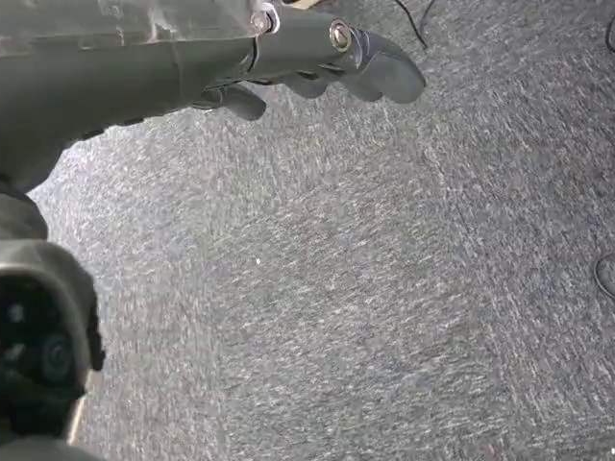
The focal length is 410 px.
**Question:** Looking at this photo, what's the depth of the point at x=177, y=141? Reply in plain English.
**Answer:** The distance between the camera and the point at x=177, y=141 comes out to 96.0 centimeters.

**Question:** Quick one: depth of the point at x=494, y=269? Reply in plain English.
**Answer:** By my estimate, the point at x=494, y=269 is 53.2 centimeters from the camera.

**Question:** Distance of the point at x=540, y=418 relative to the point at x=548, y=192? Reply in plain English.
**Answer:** The point at x=540, y=418 lies at a distance from the point at x=548, y=192 of about 27.8 centimeters.

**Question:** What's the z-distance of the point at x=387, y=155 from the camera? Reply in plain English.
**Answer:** The distance between the camera and the point at x=387, y=155 comes out to 66.8 centimeters.

